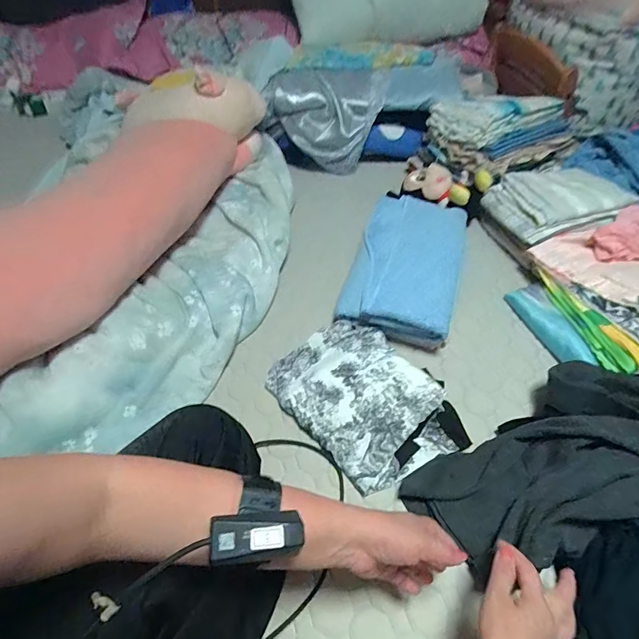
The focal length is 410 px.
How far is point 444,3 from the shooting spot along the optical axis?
4.297 ft

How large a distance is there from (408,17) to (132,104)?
892mm

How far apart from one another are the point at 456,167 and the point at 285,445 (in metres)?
0.747

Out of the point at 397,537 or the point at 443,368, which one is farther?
the point at 443,368

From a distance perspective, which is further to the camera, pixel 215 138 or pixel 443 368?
pixel 215 138

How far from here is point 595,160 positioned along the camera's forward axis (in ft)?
3.678

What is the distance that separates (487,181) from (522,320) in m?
0.319

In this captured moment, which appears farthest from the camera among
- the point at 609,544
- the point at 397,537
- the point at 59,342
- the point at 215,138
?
the point at 215,138

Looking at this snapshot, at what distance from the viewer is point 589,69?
3.931ft

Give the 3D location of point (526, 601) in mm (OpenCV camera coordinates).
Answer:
(191, 259, 372)

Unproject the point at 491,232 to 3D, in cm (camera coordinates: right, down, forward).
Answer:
(38.8, -19.6, 93.1)

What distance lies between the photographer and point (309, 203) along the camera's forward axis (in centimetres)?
120.1

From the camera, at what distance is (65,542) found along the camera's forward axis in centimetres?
28.3

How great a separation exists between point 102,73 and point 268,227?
0.732 m

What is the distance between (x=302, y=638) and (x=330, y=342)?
0.394m

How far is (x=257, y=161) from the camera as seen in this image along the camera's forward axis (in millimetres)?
970

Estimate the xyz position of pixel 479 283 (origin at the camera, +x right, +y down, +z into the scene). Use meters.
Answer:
(0.322, -0.072, 0.825)

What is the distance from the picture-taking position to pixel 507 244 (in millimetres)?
901

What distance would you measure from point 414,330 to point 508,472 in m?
0.245

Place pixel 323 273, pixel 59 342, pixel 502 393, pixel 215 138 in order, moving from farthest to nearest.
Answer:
pixel 323 273, pixel 215 138, pixel 502 393, pixel 59 342

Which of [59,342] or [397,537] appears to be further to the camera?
[59,342]

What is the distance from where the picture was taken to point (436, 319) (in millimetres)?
651

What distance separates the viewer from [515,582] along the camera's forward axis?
388mm
